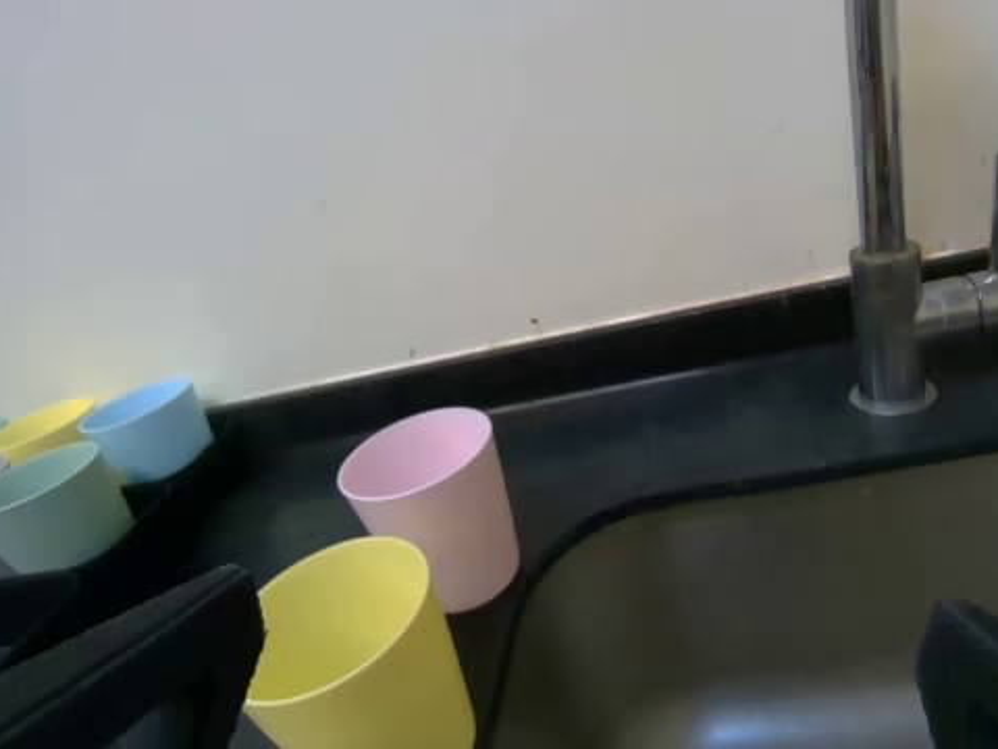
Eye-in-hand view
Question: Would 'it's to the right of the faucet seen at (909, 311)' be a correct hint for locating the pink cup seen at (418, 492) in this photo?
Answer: no

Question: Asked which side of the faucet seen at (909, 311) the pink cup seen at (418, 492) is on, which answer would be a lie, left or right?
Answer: right

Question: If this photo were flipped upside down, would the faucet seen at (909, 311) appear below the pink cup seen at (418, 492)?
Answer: yes

